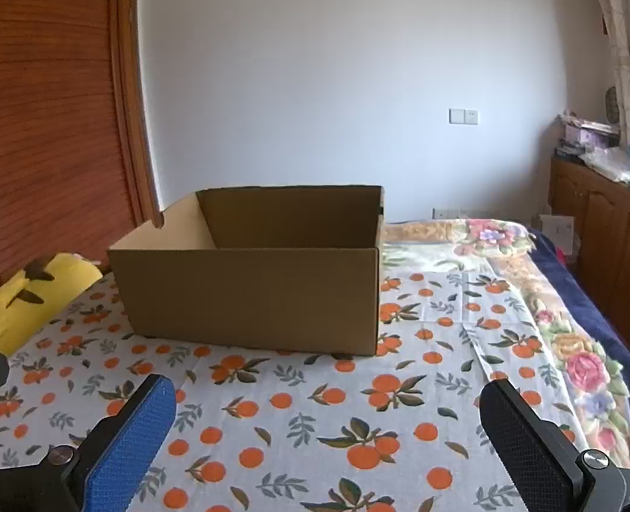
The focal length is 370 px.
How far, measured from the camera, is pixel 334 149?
2100 mm

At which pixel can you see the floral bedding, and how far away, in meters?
(570,348), 0.679 meters

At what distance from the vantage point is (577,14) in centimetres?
144.2

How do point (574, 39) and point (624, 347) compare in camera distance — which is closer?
point (624, 347)

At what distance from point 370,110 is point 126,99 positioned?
133.1 cm

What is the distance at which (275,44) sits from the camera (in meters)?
1.89

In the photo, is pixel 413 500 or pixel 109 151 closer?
pixel 413 500

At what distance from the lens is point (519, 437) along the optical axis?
0.08 m

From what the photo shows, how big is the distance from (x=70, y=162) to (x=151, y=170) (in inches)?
52.08

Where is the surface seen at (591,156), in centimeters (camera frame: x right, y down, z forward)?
(141.4, -53.6, 144.8)

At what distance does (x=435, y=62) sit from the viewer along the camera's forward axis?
1794 millimetres

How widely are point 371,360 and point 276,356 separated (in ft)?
0.34

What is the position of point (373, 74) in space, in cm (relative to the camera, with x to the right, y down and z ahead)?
(32.0, -103.3, 188.4)

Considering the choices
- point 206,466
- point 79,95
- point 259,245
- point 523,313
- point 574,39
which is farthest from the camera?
point 574,39

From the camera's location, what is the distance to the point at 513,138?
1.88 m

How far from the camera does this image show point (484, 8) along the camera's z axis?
1.59m

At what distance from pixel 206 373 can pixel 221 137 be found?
205.7 centimetres

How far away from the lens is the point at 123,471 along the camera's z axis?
0.231ft
